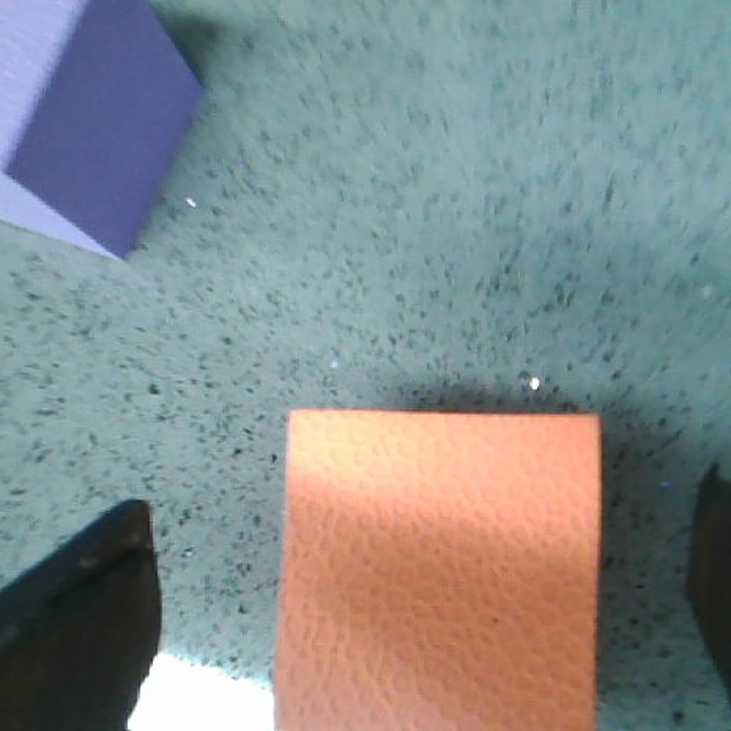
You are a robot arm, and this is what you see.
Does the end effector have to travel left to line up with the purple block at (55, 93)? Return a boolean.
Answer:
true
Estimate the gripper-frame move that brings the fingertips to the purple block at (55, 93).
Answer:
8.5 centimeters left, then 5.9 centimeters up, then 9.0 centimeters forward
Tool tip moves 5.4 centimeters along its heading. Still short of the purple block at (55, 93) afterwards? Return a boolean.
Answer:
true
